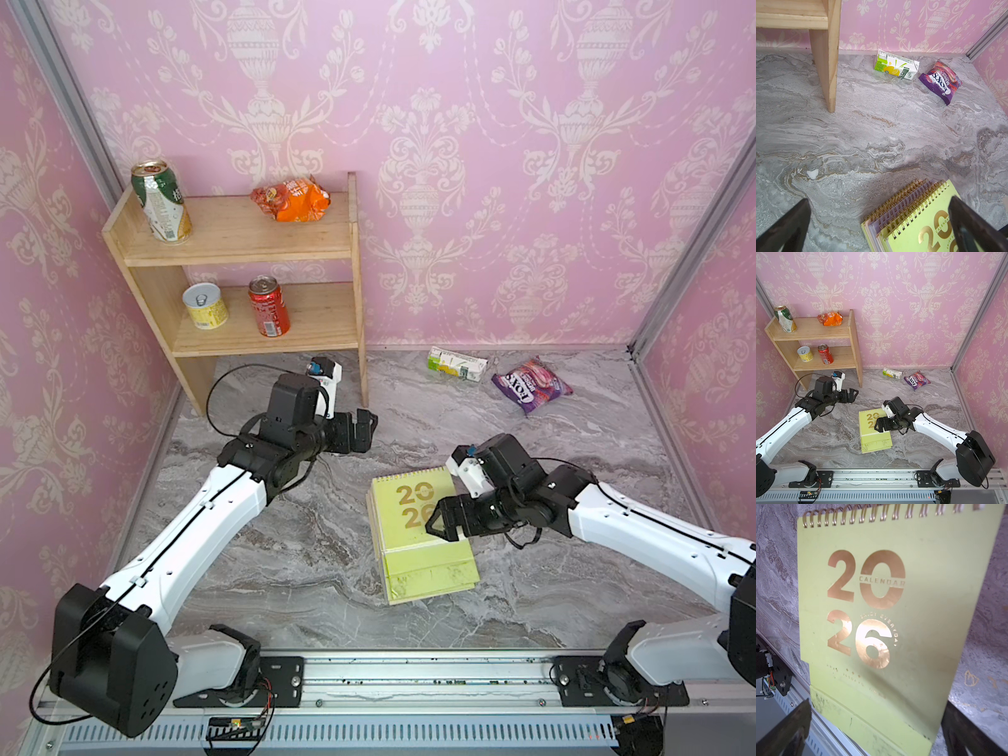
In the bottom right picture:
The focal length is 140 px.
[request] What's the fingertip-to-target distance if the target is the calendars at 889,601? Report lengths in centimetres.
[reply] 6.8 centimetres
